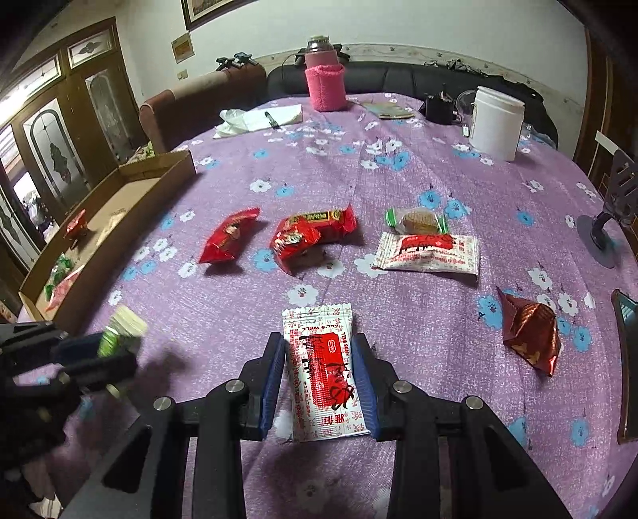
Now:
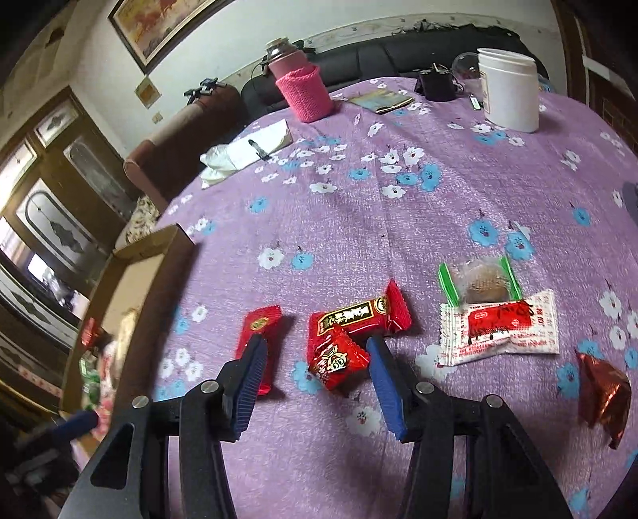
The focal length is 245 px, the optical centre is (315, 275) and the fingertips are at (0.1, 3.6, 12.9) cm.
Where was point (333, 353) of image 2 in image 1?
[293, 233]
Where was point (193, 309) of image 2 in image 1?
[183, 213]
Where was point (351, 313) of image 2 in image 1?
[313, 216]
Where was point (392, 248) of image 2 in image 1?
[356, 194]
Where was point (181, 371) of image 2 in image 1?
[155, 254]
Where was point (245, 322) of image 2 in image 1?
[225, 221]
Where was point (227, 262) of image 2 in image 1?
[222, 186]
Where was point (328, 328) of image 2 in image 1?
[293, 223]
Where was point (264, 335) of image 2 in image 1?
[240, 225]
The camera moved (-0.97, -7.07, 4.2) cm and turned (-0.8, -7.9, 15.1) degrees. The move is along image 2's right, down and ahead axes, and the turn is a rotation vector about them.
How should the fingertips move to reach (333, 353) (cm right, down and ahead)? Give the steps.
In image 1: (293, 233)
Lens distortion: small
Without the rotation = (293, 233) rotated by (0.8, 7.9, -15.1) degrees = (316, 233)
Disparity in y = 233 - 353 = -120 px
Pixels from centre = 233 - 275 = -42 px
Depth = (focal length * move down - pixels from centre * move ahead) / disparity = (245 * (-7.07) - (-42) * 4.2) / (-120) = (-1732.15 - (-176.4)) / (-120) = -1555.75 / (-120) = 13.0 cm
Right of the camera: about 1.0 cm
Down from the camera: about 4.3 cm
From the fingertips = (right, down, depth) - fingertips = (1.0, 4.3, 13.0) - (0.1, 3.6, 12.9) = (0.9, 0.7, 0.1) cm
Is that point where the fingertips would close? yes
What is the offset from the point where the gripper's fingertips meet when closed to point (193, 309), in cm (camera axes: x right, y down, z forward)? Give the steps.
In image 1: (183, 213)
Lens distortion: too large to triangulate
Depth: about 22.1 cm
Right of the camera: about -12.1 cm
Down from the camera: about 3.3 cm
From the fingertips = (right, down, depth) - fingertips = (-12.1, 3.3, 22.1) - (0.1, 3.6, 12.9) = (-12.2, -0.3, 9.2) cm
Is that point where the fingertips would close? no
